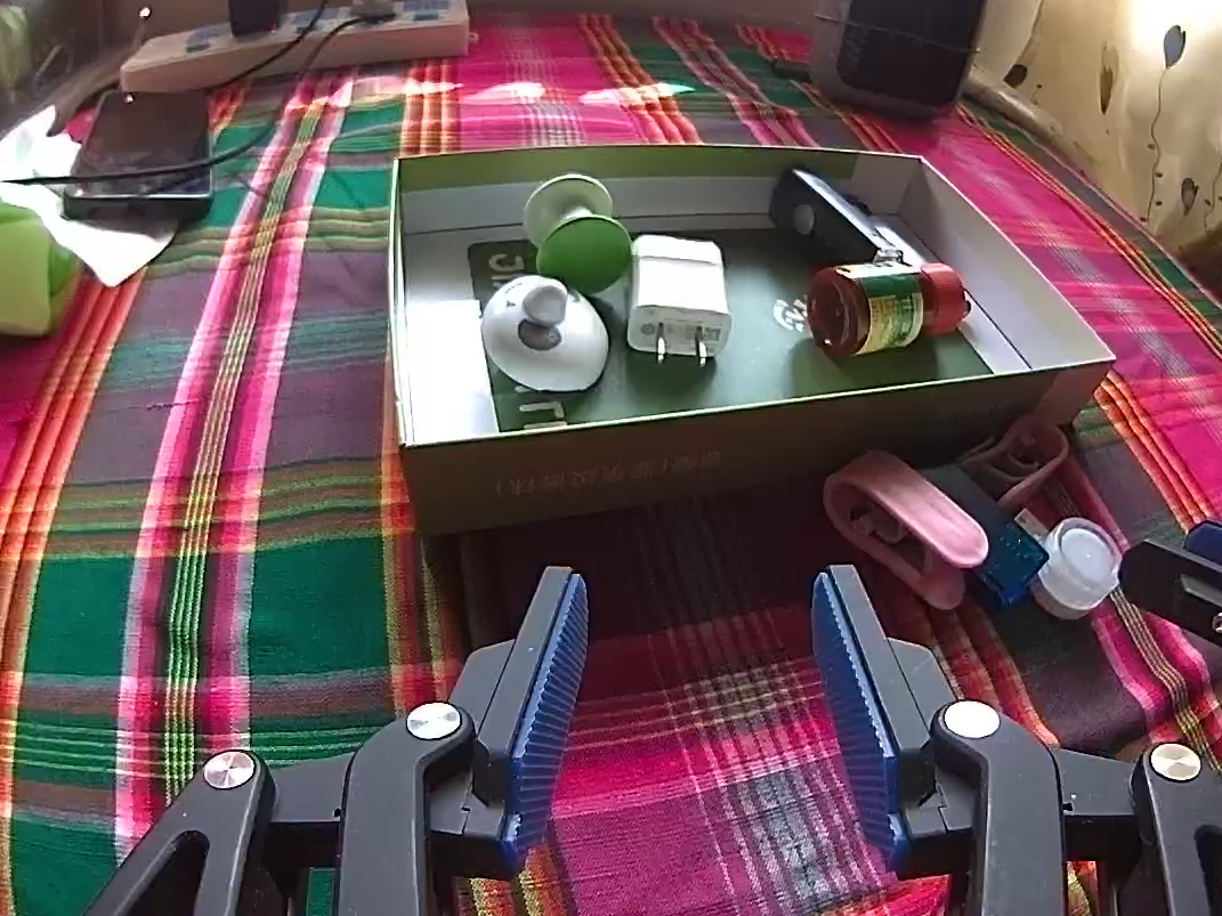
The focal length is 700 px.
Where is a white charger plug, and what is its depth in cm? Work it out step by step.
Position in the image: (678, 294)
Edges: (630, 295), (728, 304)
Span in the image = sqrt((728 - 630)**2 + (304 - 295)**2) = 98 px
True span ~ 3.2 cm
Depth = focal length * true span / span in the image = 700 * 3.2 / 98 = 22.9 cm
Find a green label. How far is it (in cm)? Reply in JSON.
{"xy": [883, 309], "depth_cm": 23.0}
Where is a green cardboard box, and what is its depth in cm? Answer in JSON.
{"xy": [580, 468], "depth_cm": 16.7}
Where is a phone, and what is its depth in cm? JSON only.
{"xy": [144, 161], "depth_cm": 23.9}
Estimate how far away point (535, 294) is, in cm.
20.2
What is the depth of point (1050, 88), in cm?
61.8
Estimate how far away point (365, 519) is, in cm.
16.9
